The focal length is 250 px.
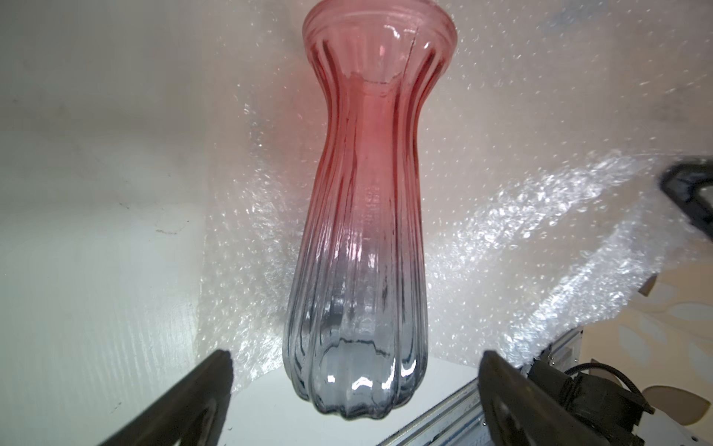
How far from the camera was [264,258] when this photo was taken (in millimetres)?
190

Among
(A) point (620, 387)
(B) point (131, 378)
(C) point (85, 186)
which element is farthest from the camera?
(A) point (620, 387)

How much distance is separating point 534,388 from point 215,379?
0.10 m

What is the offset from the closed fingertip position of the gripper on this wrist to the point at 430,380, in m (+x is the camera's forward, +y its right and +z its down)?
(0.226, 0.097, 0.142)

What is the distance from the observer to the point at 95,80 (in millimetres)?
133

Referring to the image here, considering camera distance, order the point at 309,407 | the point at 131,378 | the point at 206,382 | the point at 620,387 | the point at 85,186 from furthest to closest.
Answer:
the point at 620,387, the point at 309,407, the point at 131,378, the point at 85,186, the point at 206,382

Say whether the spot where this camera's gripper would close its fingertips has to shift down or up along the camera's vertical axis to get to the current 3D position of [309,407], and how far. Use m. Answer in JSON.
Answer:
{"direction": "down", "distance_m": 0.113}

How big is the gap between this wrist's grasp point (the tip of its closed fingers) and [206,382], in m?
0.05

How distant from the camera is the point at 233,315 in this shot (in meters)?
0.18

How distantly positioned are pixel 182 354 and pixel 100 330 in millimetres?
48

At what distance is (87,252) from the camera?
5.54 inches

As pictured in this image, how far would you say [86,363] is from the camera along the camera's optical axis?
0.482 ft

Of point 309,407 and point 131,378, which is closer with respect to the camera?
point 131,378

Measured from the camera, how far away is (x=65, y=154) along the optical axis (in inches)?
5.16

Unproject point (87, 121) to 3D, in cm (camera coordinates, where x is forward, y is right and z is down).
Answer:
(13.4, -14.4, -5.0)

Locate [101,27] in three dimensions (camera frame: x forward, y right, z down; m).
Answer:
(0.132, -0.135, -0.096)

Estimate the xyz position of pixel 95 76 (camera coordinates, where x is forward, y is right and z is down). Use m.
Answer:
(0.133, -0.139, -0.073)

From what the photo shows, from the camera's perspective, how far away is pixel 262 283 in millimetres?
192

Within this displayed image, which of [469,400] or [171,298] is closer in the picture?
[171,298]

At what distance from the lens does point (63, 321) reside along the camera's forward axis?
0.458 ft

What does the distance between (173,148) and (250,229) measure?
0.216 feet

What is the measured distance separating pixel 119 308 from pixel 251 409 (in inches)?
4.82

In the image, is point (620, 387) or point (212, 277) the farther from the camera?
point (620, 387)

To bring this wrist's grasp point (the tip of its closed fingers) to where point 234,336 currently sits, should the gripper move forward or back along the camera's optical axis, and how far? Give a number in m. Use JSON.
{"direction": "forward", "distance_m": 0.092}

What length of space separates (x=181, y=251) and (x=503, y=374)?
18.4 cm

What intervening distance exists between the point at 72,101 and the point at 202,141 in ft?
0.19

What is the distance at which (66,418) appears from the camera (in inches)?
5.74
